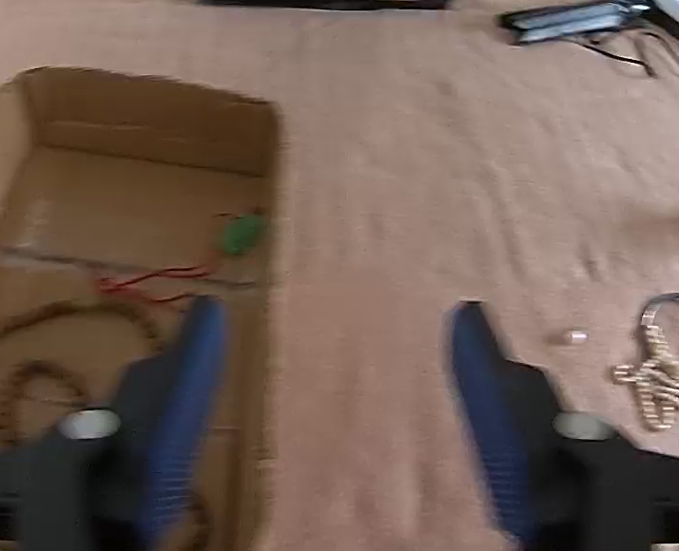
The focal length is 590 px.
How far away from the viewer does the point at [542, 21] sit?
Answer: 0.479m
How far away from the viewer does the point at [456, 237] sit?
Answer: 0.356m
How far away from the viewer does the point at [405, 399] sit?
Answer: 0.298m
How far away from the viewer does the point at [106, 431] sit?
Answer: 0.081m
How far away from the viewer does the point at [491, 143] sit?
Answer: 0.405m
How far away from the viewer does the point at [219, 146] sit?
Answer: 0.331m
